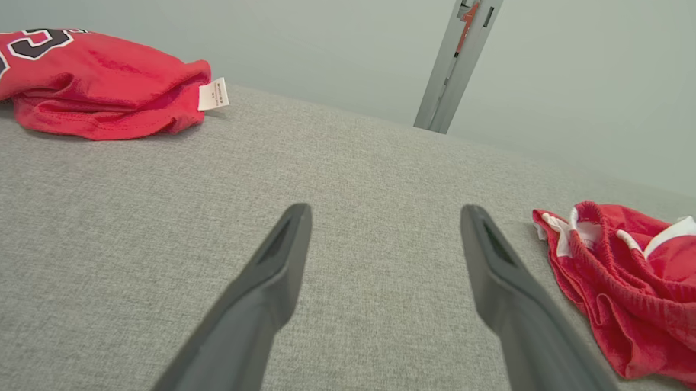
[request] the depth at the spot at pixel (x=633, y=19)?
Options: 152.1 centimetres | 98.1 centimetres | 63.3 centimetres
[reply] 63.3 centimetres
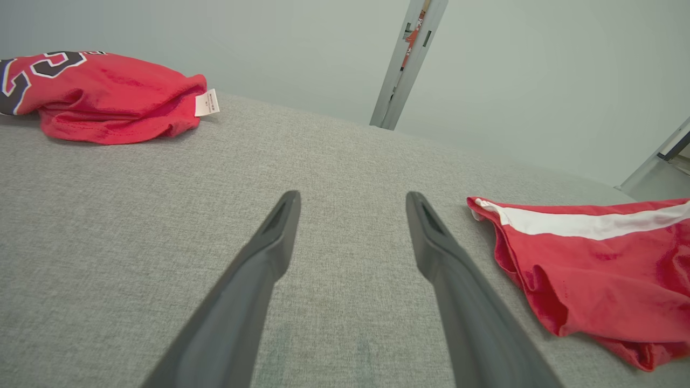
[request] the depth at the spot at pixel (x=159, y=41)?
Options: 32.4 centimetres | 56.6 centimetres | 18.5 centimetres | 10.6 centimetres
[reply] 56.6 centimetres
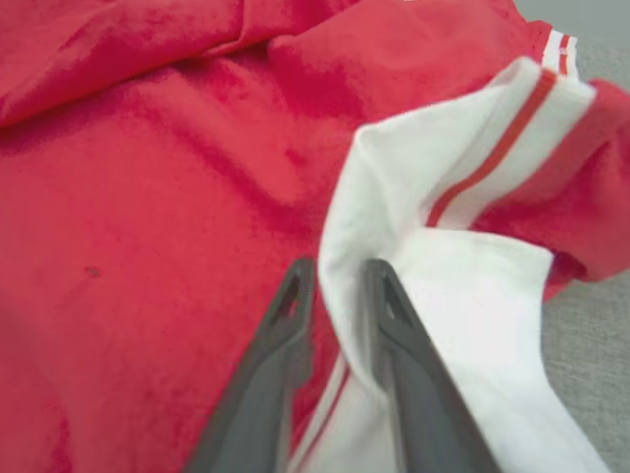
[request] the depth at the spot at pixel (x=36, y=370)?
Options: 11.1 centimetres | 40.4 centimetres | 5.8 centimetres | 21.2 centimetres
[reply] 11.1 centimetres
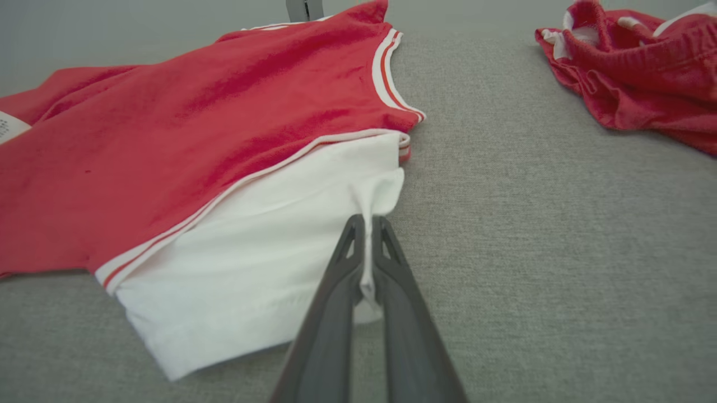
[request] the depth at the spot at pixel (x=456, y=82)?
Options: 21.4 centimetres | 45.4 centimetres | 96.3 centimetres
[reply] 21.4 centimetres
